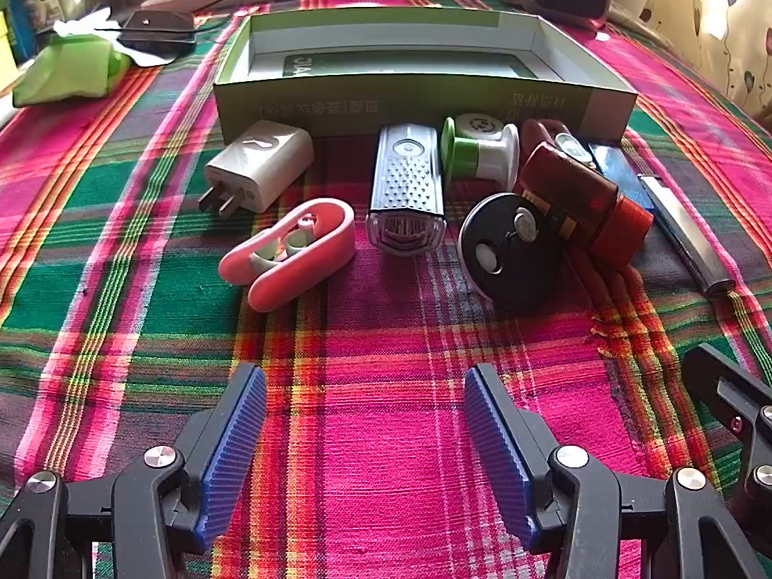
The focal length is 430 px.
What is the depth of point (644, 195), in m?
0.171
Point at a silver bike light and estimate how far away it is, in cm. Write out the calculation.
Pixel: (407, 187)
Endpoints: (371, 190), (442, 190)
Span in pixels = 442 - 371 = 71 px
Real span ≈ 2.7 cm
Distance = focal length × real span / span in pixels = 430 × 2.7 / 71 = 16.4 cm
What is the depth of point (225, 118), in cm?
19.8
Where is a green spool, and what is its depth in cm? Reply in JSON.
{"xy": [480, 149], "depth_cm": 17.1}
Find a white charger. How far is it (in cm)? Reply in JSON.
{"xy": [258, 163], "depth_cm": 17.1}
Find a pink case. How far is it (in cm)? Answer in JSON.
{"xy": [290, 253], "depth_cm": 14.2}
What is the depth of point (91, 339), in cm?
13.4
